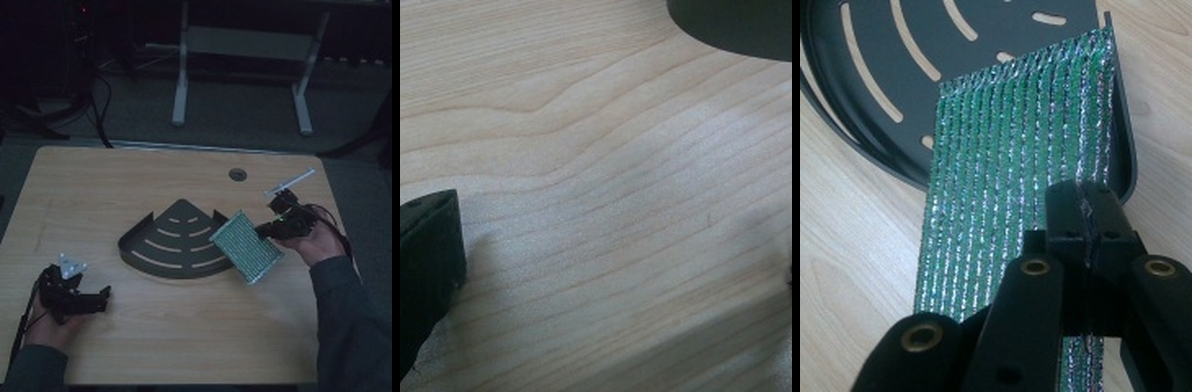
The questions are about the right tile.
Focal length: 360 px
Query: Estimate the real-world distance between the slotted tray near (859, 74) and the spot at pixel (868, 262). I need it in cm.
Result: 13.9 cm
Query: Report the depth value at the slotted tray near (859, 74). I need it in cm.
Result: 27.7 cm
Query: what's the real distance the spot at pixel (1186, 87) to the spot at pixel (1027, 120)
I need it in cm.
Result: 15.0 cm
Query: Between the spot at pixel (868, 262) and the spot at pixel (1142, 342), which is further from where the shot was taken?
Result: the spot at pixel (868, 262)
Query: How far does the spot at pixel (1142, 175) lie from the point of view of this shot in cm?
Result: 21.5 cm
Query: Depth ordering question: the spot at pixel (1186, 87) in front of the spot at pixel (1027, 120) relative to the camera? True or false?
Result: false
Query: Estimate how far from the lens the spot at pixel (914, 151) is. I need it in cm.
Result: 25.1 cm
